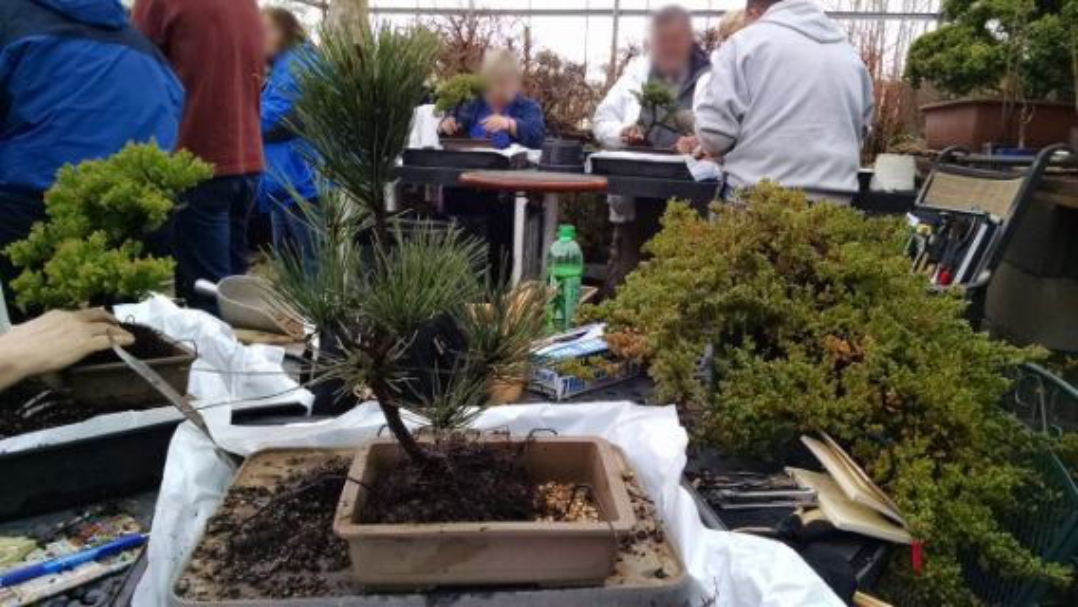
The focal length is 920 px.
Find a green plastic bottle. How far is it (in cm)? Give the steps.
Pixel: (564, 277)
Endpoints: (560, 331), (568, 226)
Size in the image = sqrt((568 - 560)^2 + (331 - 226)^2) = 105 px
Real size ≈ 22.5 cm
Depth = focal length * real size / size in the image = 920 * 22.5 / 105 = 197.1 cm
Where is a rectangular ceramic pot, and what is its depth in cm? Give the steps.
Pixel: (490, 539)
Endpoints: (342, 535), (631, 509)
Size in the image = sqrt((631 - 342)^2 + (535 - 509)^2) = 290 px
Real size ≈ 29.5 cm
Depth = focal length * real size / size in the image = 920 * 29.5 / 290 = 93.6 cm
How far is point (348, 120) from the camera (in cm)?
92.4
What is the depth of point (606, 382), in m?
1.737
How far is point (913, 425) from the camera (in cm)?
125.4
